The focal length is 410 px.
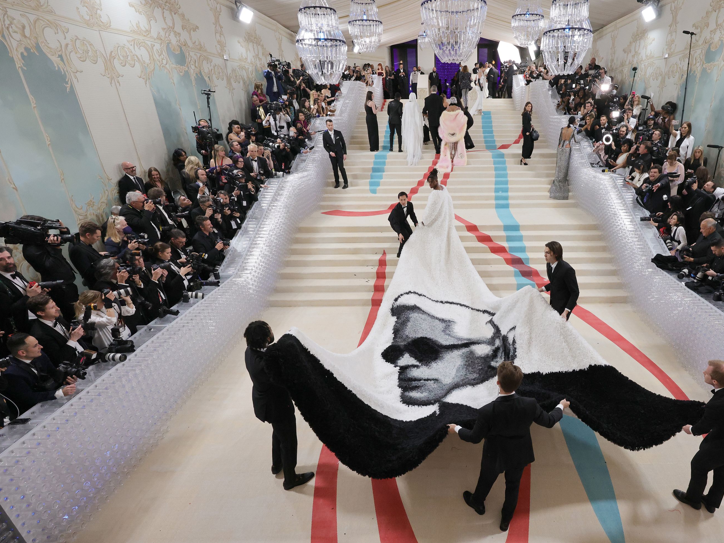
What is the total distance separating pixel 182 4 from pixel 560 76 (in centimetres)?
844

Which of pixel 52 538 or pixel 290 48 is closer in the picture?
pixel 52 538

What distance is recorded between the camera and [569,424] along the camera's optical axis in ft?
10.6

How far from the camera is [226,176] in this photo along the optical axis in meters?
6.20

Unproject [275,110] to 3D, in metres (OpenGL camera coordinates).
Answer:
(-1.85, 3.49, -9.04)

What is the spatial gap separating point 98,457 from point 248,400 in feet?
4.03

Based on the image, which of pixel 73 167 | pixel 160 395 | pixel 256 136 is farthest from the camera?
pixel 256 136

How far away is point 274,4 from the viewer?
10925mm

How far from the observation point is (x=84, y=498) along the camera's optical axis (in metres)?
2.76

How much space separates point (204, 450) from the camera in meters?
3.31

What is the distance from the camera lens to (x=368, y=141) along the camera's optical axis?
32.4 feet

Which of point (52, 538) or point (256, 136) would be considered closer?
point (52, 538)

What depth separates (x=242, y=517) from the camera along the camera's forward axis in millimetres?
2726

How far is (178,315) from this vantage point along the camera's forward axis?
3.96 meters

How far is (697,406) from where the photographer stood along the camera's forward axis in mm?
2572

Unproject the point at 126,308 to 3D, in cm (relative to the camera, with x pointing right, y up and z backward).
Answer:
(-203, -32, -370)

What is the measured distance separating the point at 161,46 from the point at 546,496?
27.3 ft

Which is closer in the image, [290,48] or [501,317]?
[501,317]

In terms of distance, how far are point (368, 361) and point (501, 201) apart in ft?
16.0

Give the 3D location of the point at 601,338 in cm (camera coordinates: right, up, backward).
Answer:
(262, -73, -441)

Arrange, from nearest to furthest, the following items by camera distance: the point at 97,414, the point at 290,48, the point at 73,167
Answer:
the point at 97,414 < the point at 73,167 < the point at 290,48

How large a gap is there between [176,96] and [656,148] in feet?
26.3

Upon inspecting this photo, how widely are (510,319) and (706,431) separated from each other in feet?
5.20
